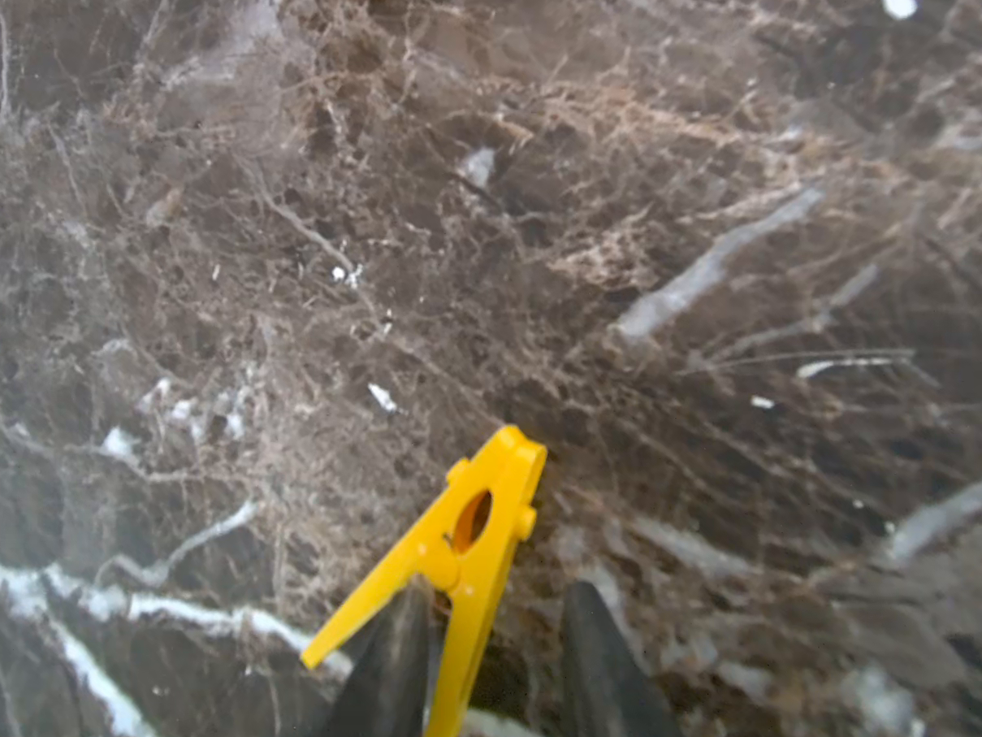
The yellow clothespin located at (x=467, y=548) lies at roughly 0.10 m from the camera.
Lining up the fingers on the yellow clothespin located at (x=467, y=548) means moving them 0.00 m left and 0.01 m up.
